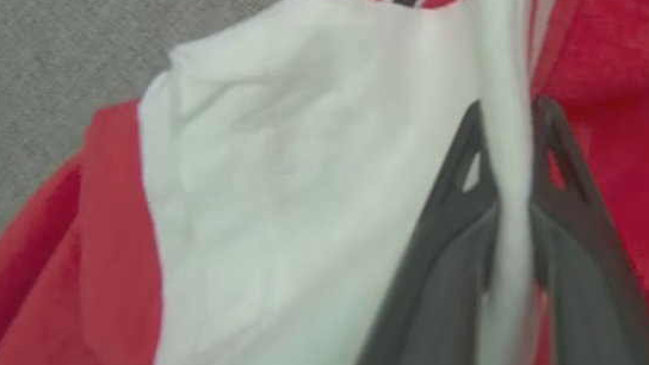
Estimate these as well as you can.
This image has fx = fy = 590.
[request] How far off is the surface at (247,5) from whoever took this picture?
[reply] 16.8 centimeters
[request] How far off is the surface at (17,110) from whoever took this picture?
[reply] 18.8 centimeters
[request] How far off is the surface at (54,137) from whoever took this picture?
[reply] 18.2 centimeters
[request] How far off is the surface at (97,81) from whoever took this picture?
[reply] 18.0 centimeters
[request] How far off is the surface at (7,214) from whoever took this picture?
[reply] 18.3 centimeters
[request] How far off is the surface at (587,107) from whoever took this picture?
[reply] 10.6 centimeters
